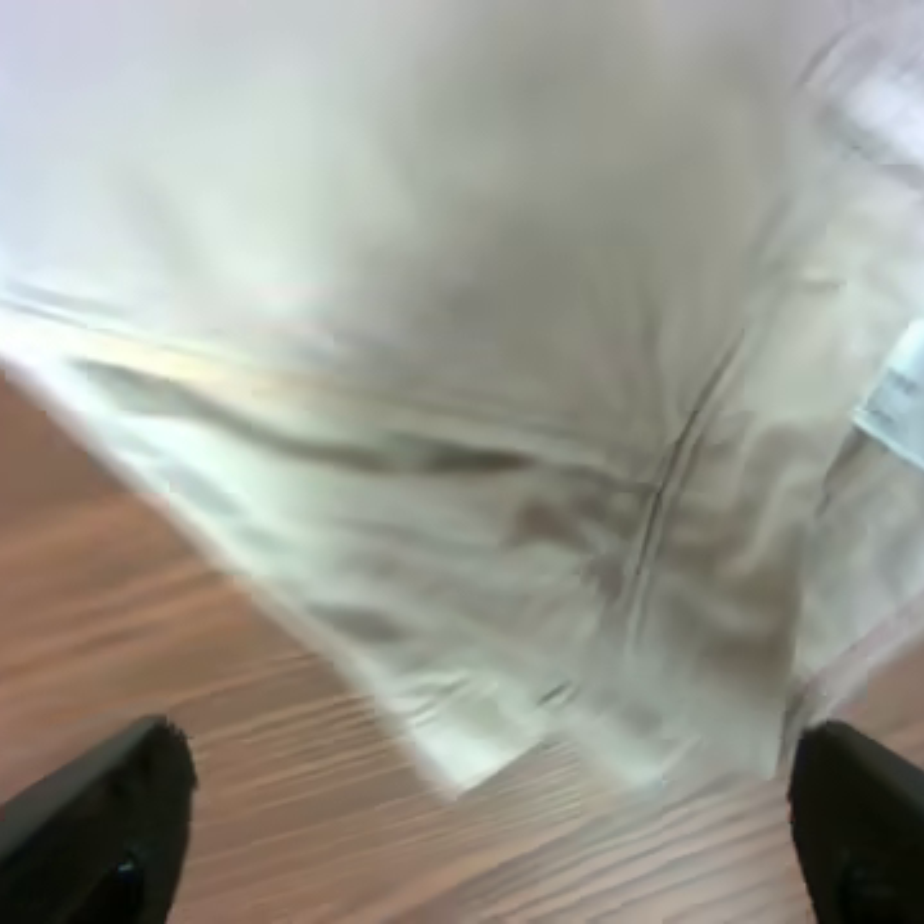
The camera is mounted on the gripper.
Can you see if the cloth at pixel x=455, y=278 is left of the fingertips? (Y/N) Y
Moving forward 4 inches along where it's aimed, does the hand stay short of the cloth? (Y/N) Y
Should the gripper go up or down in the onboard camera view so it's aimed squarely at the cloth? up
